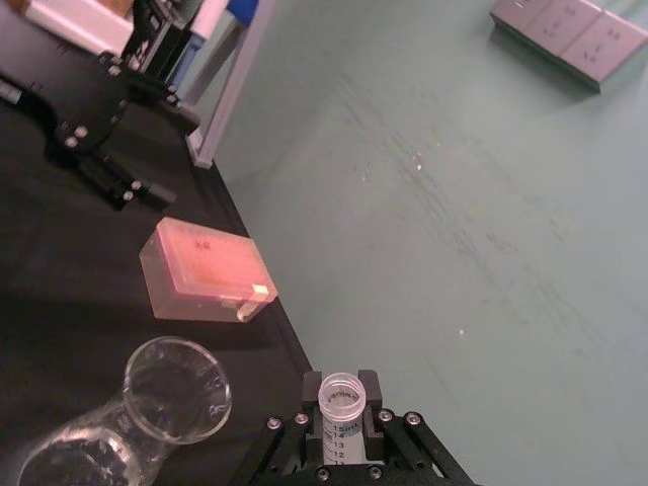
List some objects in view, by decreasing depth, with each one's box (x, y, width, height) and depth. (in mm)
- power outlet strip: [491, 0, 157, 91]; 634 mm
- grey metal frame: [183, 0, 92, 168]; 550 mm
- pink plastic box: [140, 217, 137, 105]; 366 mm

